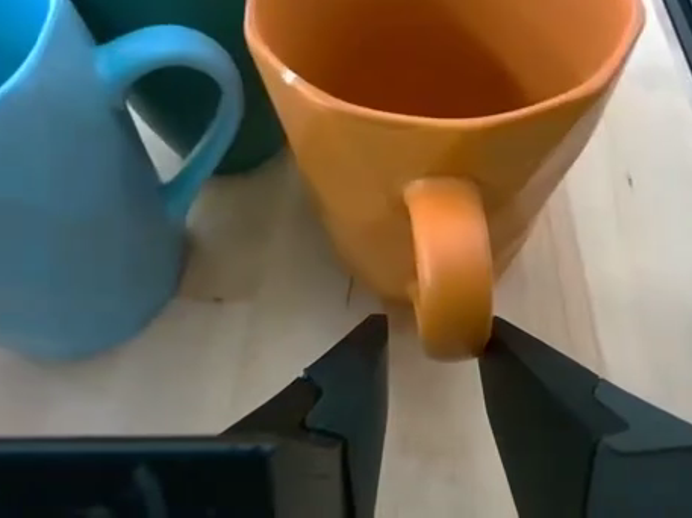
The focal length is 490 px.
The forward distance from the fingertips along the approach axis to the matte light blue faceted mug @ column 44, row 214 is 11 mm.
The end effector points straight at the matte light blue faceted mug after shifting 90 mm left and 25 mm up.
